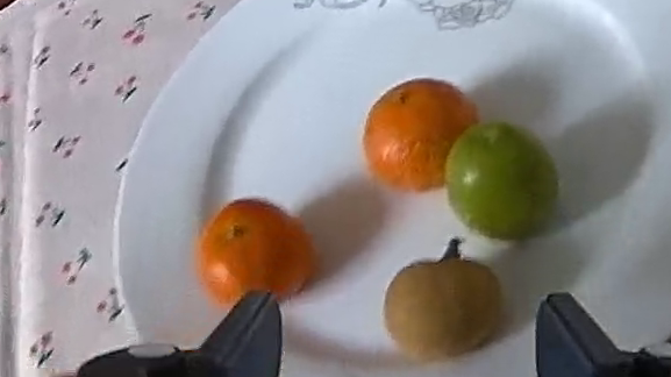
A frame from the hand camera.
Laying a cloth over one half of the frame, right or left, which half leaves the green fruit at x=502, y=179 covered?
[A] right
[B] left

[A]

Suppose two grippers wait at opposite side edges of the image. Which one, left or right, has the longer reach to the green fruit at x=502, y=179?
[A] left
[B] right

[A]

